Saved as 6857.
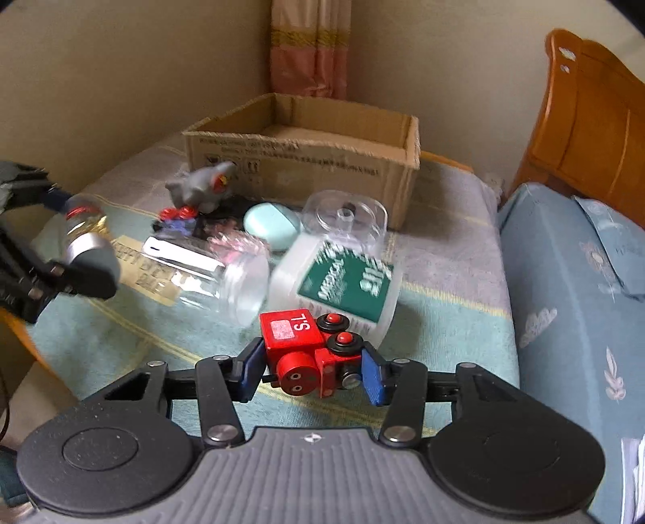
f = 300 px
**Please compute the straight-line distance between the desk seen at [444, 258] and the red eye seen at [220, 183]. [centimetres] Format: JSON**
{"answer_cm": 23.1}

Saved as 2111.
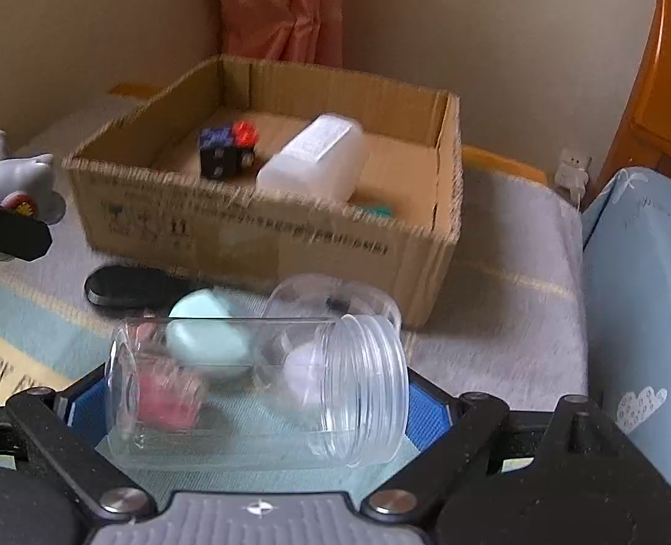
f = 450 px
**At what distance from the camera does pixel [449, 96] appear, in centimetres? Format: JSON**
{"answer_cm": 41.5}

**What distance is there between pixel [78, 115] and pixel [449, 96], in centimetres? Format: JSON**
{"answer_cm": 41.3}

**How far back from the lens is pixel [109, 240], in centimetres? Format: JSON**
{"answer_cm": 29.3}

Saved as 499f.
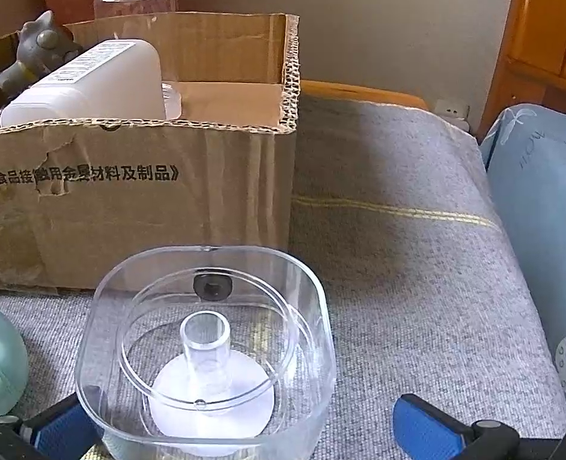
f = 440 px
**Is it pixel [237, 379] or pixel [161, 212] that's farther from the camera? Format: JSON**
{"answer": "pixel [161, 212]"}

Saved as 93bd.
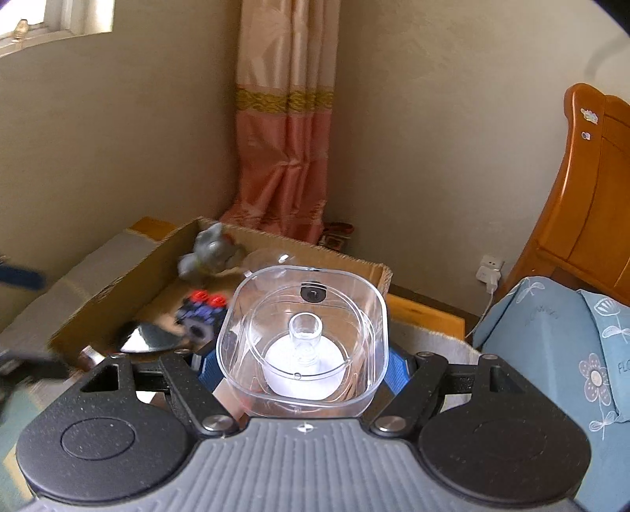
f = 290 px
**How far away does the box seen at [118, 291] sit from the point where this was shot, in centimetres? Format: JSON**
{"answer_cm": 25.4}

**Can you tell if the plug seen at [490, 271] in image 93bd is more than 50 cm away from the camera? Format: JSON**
{"answer": true}

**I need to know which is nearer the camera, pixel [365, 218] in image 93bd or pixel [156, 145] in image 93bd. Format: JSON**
{"answer": "pixel [156, 145] in image 93bd"}

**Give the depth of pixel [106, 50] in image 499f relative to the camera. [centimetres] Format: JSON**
{"answer_cm": 20.0}

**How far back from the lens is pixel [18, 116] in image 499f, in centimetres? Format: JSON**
{"answer_cm": 15.7}

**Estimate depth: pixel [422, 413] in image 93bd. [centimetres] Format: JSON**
{"answer_cm": 6.0}

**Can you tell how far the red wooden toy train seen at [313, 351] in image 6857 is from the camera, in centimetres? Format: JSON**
{"answer_cm": 12.8}

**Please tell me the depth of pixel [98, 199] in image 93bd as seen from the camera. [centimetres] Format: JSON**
{"answer_cm": 42.0}

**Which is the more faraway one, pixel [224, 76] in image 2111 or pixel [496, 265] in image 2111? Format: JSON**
{"answer": "pixel [224, 76] in image 2111"}

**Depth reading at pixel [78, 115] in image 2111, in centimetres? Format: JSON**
{"answer_cm": 45.1}

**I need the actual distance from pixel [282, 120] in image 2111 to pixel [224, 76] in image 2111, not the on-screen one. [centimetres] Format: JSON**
{"answer_cm": 7.8}

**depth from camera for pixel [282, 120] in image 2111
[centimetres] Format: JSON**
{"answer_cm": 45.5}

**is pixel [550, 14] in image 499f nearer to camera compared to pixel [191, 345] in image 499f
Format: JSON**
{"answer": false}

